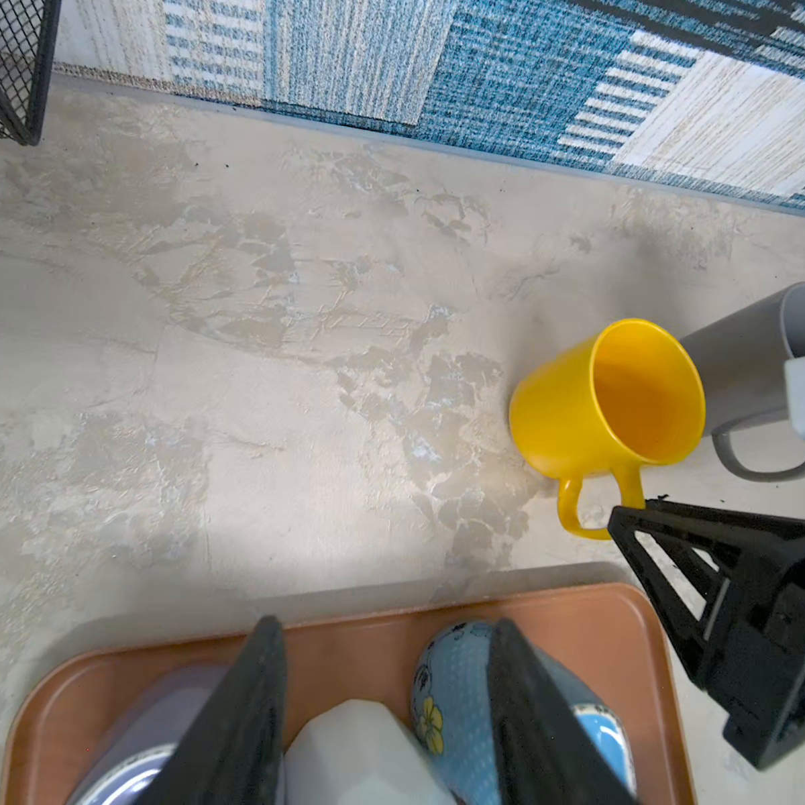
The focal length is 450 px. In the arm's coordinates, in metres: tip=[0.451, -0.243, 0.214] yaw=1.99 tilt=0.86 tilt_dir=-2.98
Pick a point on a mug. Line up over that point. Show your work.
Mug: pixel (581, 434)
Spot straight below the gripper: (304, 596)
Offset right in the picture ≈ 0.145 m
Offset up in the picture ≈ 0.082 m
Picture right, in the arm's axes = (cos(yaw), sin(yaw)) = (cos(1.99), sin(1.99)) = (-0.407, 0.913)
Picture up, in the arm's axes = (-sin(yaw), cos(yaw)) = (-0.913, -0.407)
Move = offset right × picture right + offset up × picture up = 0.145 × (-0.407, 0.913) + 0.082 × (-0.913, -0.407) = (-0.134, 0.099) m
Goal = tip + move = (0.451, -0.243) + (-0.134, 0.099) = (0.317, -0.144) m
Length of the move = √((-0.134)² + 0.099²) = 0.167 m
Lined up before the move (within 0.02 m)? 0.167 ≥ 0.02, so no
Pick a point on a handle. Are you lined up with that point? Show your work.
Handle: pixel (626, 473)
Spot straight below the gripper: (304, 596)
Offset right in the picture ≈ 0.167 m
Offset up in the picture ≈ 0.060 m
Picture right, in the arm's axes = (cos(yaw), sin(yaw)) = (cos(1.99), sin(1.99)) = (-0.407, 0.913)
Picture up, in the arm's axes = (-sin(yaw), cos(yaw)) = (-0.913, -0.407)
Move = offset right × picture right + offset up × picture up = 0.167 × (-0.407, 0.913) + 0.060 × (-0.913, -0.407) = (-0.123, 0.128) m
Goal = tip + move = (0.451, -0.243) + (-0.123, 0.128) = (0.328, -0.115) m
Length of the move = √((-0.123)² + 0.128²) = 0.178 m
Lined up (within 0.02 m)? 0.178 ≥ 0.02, so no
